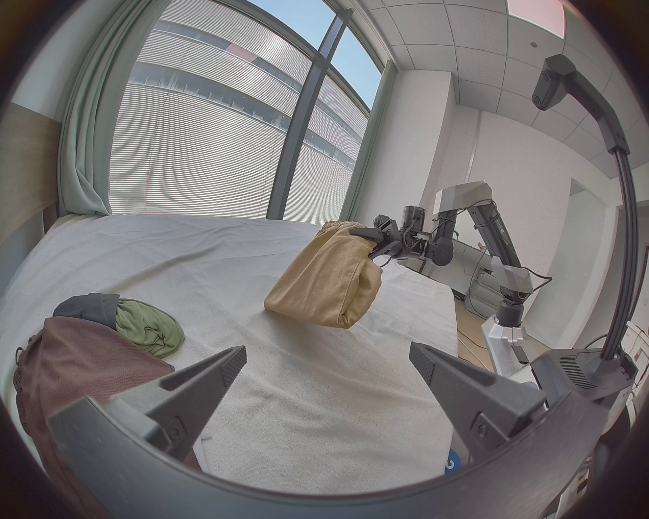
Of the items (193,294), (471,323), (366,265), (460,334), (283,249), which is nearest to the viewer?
(366,265)

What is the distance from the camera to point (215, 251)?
0.580 m

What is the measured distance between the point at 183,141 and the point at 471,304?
3251 millimetres

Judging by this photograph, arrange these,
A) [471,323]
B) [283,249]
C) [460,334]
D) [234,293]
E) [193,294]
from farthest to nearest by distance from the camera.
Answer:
[471,323] > [460,334] > [283,249] > [234,293] > [193,294]

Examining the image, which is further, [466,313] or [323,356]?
[466,313]

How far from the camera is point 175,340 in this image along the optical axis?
0.223m

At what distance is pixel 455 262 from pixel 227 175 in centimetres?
296.1

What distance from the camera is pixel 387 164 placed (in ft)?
6.422

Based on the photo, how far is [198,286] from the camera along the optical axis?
1.259ft

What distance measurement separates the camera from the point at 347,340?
388mm

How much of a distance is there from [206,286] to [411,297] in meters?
0.766

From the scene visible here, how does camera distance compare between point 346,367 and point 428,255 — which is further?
point 428,255

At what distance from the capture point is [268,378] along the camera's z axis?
9.69 inches

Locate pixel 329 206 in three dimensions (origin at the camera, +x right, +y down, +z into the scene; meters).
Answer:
(0.060, -0.635, 2.044)

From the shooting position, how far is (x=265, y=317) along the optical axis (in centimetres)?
37.3

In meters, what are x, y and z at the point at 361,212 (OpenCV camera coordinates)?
(0.485, -0.620, 2.242)

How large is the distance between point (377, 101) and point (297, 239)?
219.7 centimetres

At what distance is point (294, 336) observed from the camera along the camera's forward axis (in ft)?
1.153

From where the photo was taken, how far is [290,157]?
4.519ft

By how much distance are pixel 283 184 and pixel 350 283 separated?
143.1cm

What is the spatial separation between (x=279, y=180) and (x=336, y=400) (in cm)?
160.7

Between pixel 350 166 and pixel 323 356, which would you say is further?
pixel 350 166

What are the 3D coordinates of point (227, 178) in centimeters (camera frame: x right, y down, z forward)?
(-70.7, -59.3, 111.8)
